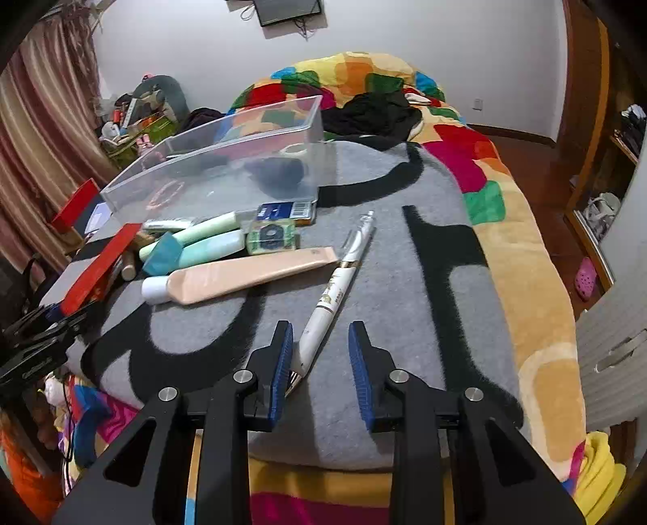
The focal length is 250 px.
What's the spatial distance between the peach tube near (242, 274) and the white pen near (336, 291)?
approx 6 cm
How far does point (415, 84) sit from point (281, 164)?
It comes to 88 cm.
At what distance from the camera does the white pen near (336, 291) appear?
It's 14 cm away.
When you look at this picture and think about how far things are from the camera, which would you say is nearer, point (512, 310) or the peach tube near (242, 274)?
It looks like the peach tube near (242, 274) is nearer.
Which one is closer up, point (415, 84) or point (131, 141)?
Point (415, 84), it seems.
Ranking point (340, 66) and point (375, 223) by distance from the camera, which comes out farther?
Point (340, 66), by depth.
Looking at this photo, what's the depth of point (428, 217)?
Estimated at 18 cm.
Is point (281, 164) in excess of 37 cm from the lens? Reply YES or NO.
NO
